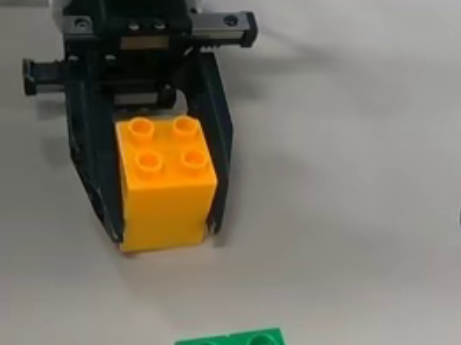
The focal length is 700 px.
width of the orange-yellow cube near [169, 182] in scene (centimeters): 3.2
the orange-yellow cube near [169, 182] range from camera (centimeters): 23.1
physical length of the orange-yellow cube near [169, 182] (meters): 0.046
